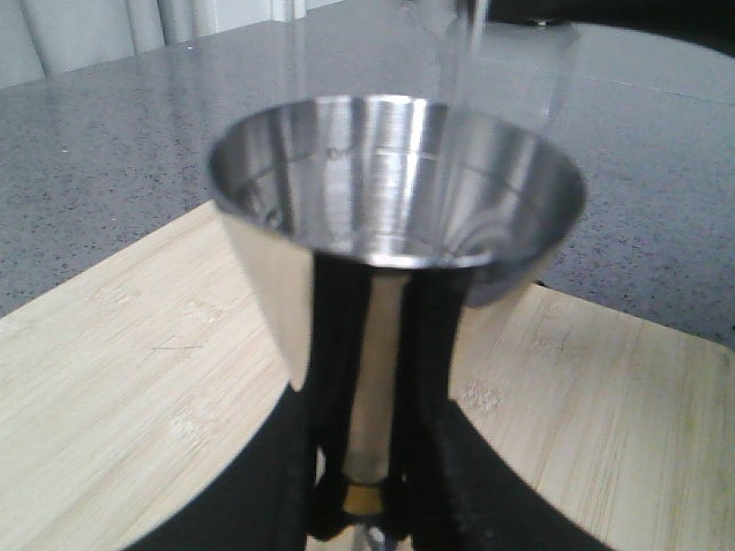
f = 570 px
distance from the point at 12,236 to the point at 674,82?
A) 0.42m B) 0.66m
B) 0.66m

Estimate the camera's range to the point at 294,420.
A) 0.48m B) 0.09m C) 0.27m D) 0.15m
B) 0.09m

I'm trying to figure out how much farther back the point at 204,374 is than the point at 696,21. Any idea?
A) 0.06m B) 0.12m C) 0.23m
B) 0.12m

Where along the depth axis is the point at 674,82, counting from the camera?
A) 0.64m B) 1.18m
A) 0.64m

Report the depth value at the point at 460,246.
A) 0.07m B) 0.13m
B) 0.13m

Which is further off, the point at 12,236 or the point at 16,170?
A) the point at 16,170 B) the point at 12,236
A) the point at 16,170

In the actual world, the point at 294,420 is how far from the point at 16,170?
A) 0.70m B) 1.21m C) 0.40m D) 0.23m
C) 0.40m

